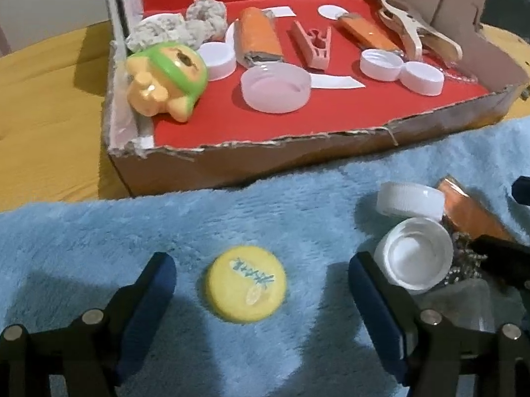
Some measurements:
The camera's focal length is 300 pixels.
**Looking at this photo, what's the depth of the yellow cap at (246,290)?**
Approximately 99 mm.

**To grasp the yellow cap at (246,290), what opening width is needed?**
It measures about 30 mm.

